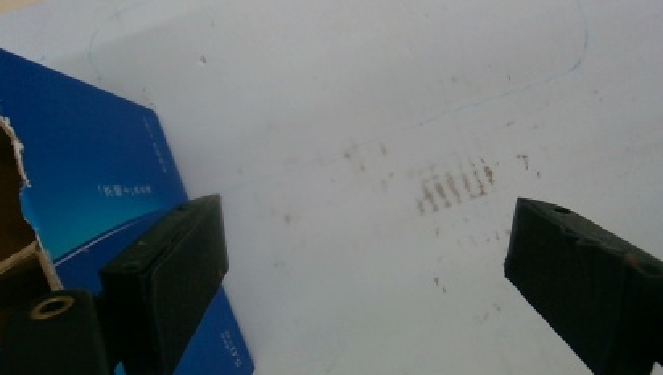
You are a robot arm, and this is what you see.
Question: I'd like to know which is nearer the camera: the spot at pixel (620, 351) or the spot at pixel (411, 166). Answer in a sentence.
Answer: The spot at pixel (620, 351) is in front.

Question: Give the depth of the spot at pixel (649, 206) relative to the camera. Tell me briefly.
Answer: 30.6cm or so.

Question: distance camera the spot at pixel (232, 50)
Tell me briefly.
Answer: Estimated at 30.1cm.

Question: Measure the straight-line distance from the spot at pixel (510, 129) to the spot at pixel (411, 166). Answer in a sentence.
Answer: I'd say 9.2cm.

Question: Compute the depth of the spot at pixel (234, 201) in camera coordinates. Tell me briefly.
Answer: Somewhere near 30.6cm.

